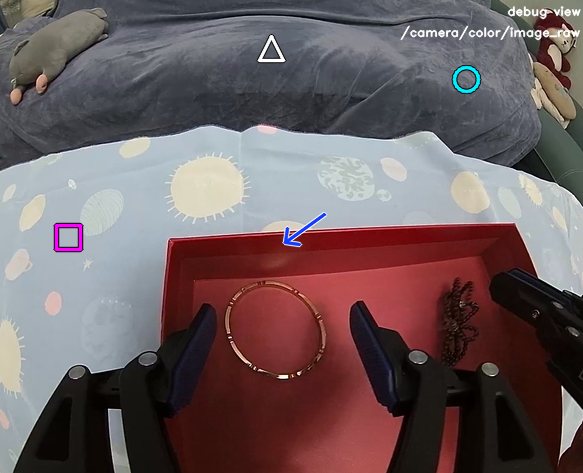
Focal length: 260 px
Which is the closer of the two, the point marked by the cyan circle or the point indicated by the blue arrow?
The point indicated by the blue arrow.
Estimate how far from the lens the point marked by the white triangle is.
~51.2 cm.
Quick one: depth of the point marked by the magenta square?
~15.9 cm.
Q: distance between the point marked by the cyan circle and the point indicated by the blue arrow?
~89.6 cm.
